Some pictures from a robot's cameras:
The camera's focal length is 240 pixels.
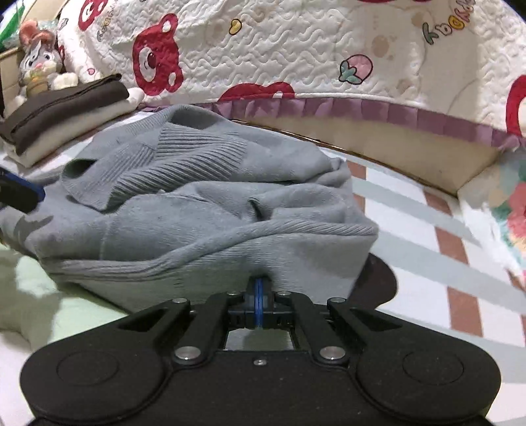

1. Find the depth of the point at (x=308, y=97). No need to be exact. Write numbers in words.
forty-seven centimetres
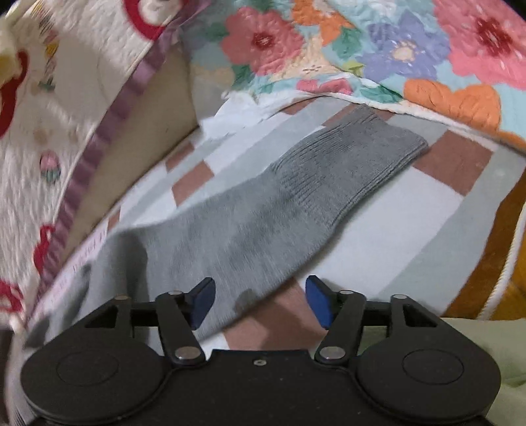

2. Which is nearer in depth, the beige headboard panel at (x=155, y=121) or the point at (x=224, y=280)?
the point at (x=224, y=280)
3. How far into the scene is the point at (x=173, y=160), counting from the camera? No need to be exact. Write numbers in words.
forty centimetres
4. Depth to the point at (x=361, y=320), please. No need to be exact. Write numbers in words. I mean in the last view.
seven centimetres
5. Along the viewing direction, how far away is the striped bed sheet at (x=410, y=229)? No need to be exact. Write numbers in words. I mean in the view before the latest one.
thirty-three centimetres
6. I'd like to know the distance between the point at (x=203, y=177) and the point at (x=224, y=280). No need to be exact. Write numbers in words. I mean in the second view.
eighteen centimetres
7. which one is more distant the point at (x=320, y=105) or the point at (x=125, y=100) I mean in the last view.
the point at (x=125, y=100)
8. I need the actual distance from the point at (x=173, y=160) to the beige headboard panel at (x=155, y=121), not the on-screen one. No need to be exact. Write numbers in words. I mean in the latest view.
twelve centimetres
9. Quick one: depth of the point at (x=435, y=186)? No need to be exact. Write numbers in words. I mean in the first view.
forty-five centimetres
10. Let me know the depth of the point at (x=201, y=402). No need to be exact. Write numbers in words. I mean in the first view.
four centimetres
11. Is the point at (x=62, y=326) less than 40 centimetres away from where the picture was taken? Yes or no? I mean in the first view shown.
yes
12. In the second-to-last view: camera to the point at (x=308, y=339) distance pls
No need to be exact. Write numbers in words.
six centimetres
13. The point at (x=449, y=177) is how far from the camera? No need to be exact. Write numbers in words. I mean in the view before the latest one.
forty-two centimetres
